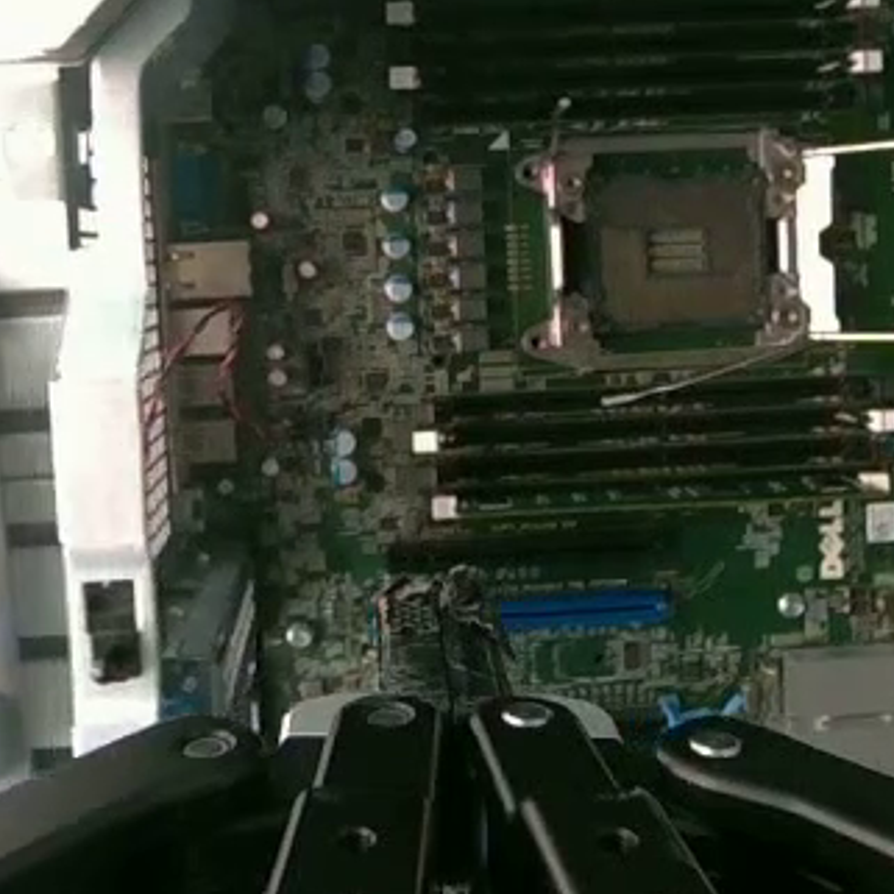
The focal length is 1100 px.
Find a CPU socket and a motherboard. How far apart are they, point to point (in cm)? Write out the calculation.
CPU socket: pixel (672, 246), depth: about 35.9 cm
Motherboard: pixel (633, 316), depth: about 35.8 cm
Gap in the image plane: about 2.6 cm
Depth gap = 35.9 - 35.8 = 0.1 cm
Total distance = sqrt(gap in the image plane^2 + depth gap^2) = sqrt(2.6^2 + 0.1^2) = 2.6 cm
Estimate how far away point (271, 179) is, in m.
0.35
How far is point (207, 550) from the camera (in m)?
0.33
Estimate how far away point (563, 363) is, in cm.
35.8
